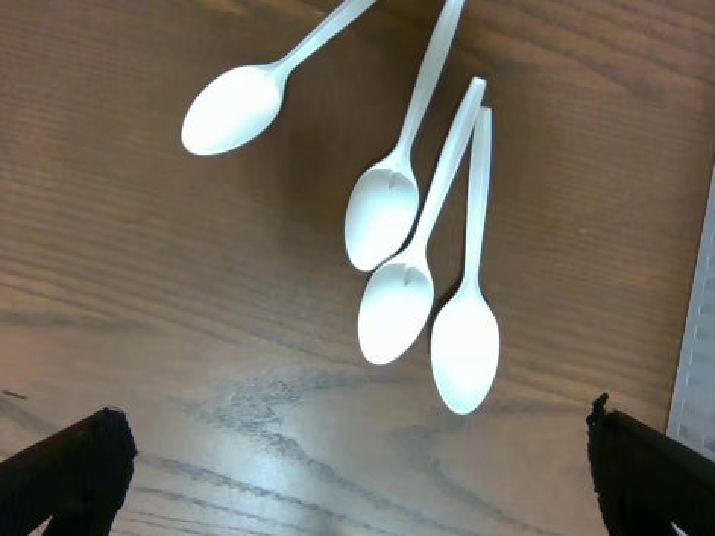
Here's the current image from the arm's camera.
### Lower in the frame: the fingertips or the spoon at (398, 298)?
the fingertips

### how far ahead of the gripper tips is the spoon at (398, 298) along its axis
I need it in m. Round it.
roughly 0.16 m

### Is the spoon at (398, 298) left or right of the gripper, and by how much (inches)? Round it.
1 in right

